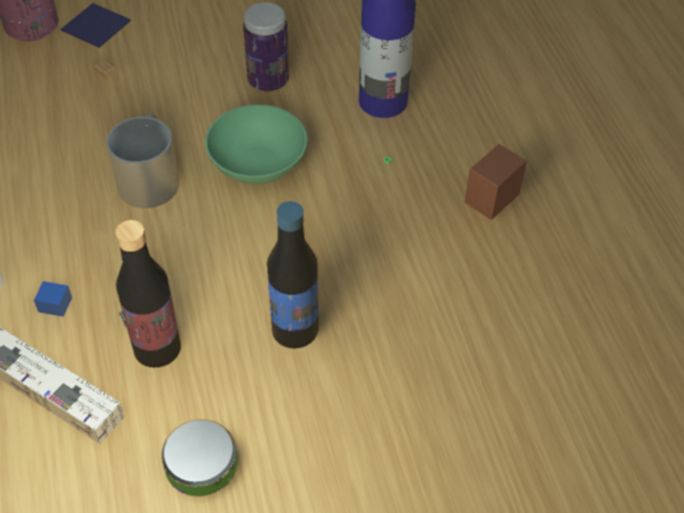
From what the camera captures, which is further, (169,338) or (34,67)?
(34,67)

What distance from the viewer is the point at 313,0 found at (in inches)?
67.92

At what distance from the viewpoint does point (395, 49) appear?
144.9 cm

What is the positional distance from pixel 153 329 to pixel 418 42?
0.717 metres

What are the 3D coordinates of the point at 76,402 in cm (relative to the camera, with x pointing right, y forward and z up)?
(-31.1, 120.0, -17.1)

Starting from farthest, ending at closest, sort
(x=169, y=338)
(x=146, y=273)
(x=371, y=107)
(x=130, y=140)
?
(x=371, y=107), (x=130, y=140), (x=169, y=338), (x=146, y=273)

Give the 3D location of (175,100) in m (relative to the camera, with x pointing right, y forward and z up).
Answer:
(-0.255, 1.570, 0.239)

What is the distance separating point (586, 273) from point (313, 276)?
0.402 meters

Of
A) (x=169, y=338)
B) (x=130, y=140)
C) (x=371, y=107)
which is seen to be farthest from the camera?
(x=371, y=107)

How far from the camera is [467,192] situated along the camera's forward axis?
4.686ft

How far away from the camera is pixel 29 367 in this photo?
1229 mm

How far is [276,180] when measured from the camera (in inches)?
56.81

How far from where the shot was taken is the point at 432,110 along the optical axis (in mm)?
1563

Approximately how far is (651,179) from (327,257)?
490mm

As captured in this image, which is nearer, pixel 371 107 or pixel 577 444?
pixel 577 444

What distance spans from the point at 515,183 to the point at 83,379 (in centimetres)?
63.5

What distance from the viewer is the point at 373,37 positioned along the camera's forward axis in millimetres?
1438

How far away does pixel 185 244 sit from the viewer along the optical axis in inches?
54.94

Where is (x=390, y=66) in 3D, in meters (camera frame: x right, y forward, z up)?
(0.070, 1.472, 0.273)

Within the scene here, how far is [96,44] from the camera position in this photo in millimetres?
1644

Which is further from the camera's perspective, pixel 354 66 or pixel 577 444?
pixel 354 66

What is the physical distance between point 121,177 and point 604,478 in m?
0.737

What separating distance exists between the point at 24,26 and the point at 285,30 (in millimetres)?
436
